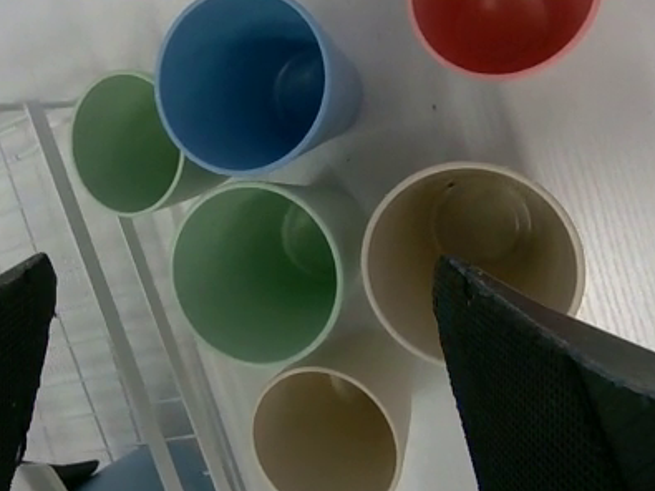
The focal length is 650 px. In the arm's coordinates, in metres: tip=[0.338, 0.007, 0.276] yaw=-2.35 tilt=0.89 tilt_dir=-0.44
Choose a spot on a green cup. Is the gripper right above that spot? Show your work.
Green cup: pixel (264, 261)
Where the gripper would land: (367, 209)
Gap right in the picture ≈ -0.081 m
Gap up in the picture ≈ -0.042 m
Picture right, in the arm's axes = (cos(yaw), sin(yaw)) = (cos(-2.35), sin(-2.35)) = (-0.703, -0.711)
Picture up, in the arm's axes = (-sin(yaw), cos(yaw)) = (0.711, -0.703)
Move = gap right * picture right + gap up * picture up = -0.081 * (-0.703, -0.711) + (-0.042) * (0.711, -0.703) = (0.027, 0.087) m
Goal = tip + move = (0.338, 0.007) + (0.027, 0.087) = (0.365, 0.094) m
Length of the move = sqrt(0.027^2 + 0.087^2) = 0.091 m
Lined up (within 0.02 m)? 0.091 >= 0.02, so no
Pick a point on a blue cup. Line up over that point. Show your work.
Blue cup: pixel (257, 87)
Where the gripper would land: (367, 209)
Gap right in the picture ≈ -0.085 m
Gap up in the picture ≈ 0.062 m
Picture right, in the arm's axes = (cos(yaw), sin(yaw)) = (cos(-2.35), sin(-2.35)) = (-0.703, -0.711)
Picture up, in the arm's axes = (-sin(yaw), cos(yaw)) = (0.711, -0.703)
Move = gap right * picture right + gap up * picture up = -0.085 * (-0.703, -0.711) + 0.062 * (0.711, -0.703) = (0.104, 0.017) m
Goal = tip + move = (0.338, 0.007) + (0.104, 0.017) = (0.442, 0.024) m
Length of the move = sqrt(0.104^2 + 0.017^2) = 0.105 m
Lined up already (within 0.02 m)? 0.105 >= 0.02, so no
